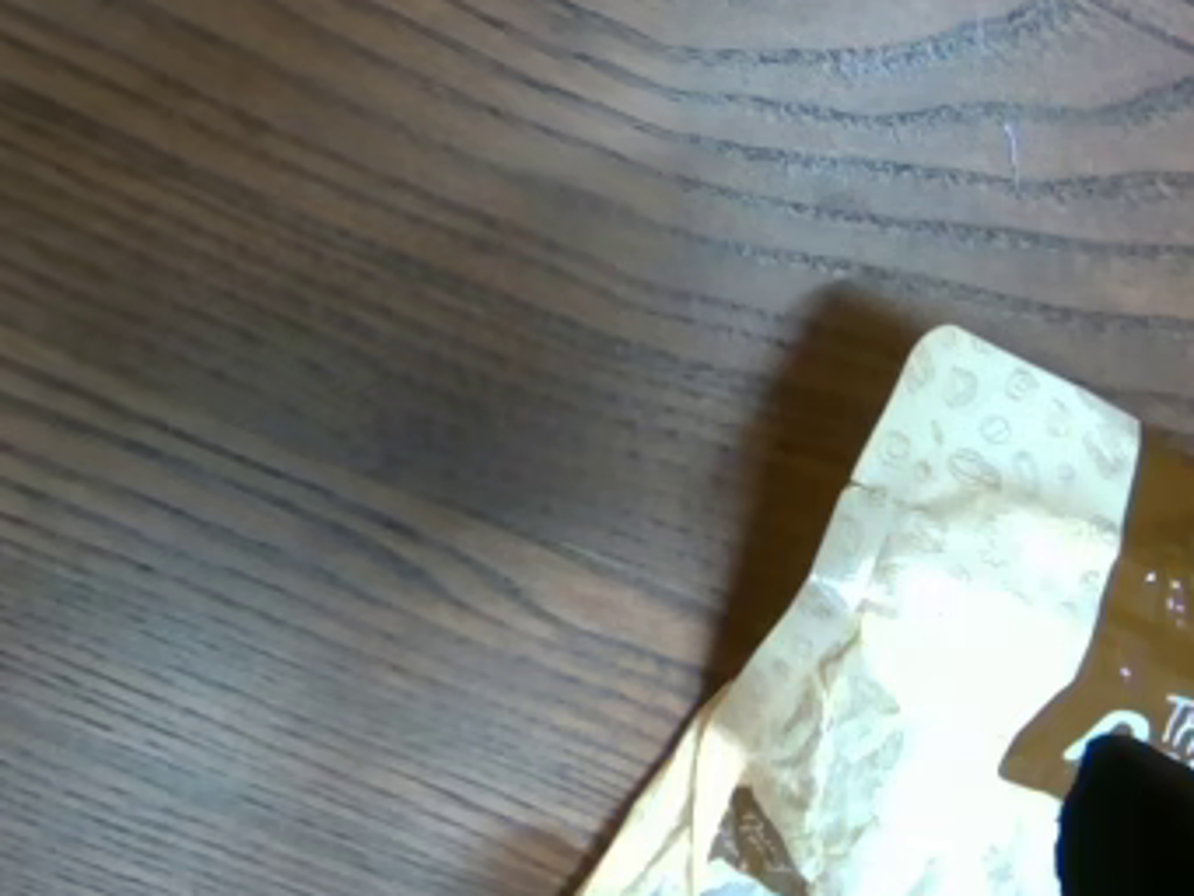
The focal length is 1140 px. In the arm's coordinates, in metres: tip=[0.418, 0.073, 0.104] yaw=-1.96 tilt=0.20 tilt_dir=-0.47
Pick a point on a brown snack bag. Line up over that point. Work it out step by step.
Brown snack bag: pixel (1069, 593)
Spot straight below the gripper: (492, 415)
Offset right in the picture ≈ 0.088 m
Offset up in the picture ≈ -0.017 m
Picture right, in the arm's axes = (cos(yaw), sin(yaw)) = (cos(-1.96), sin(-1.96)) = (-0.379, -0.925)
Picture up, in the arm's axes = (-sin(yaw), cos(yaw)) = (0.925, -0.379)
Move = offset right · picture right + offset up · picture up = 0.088 · (-0.379, -0.925) + (-0.017) · (0.925, -0.379) = (-0.049, -0.075) m
New position = tip + move = (0.418, 0.073) + (-0.049, -0.075) = (0.369, -0.002) m
Length of the move = √((-0.049)² + (-0.075)²) = 0.090 m
Lined up before the move (within 0.02 m)? 0.090 ≥ 0.02, so no
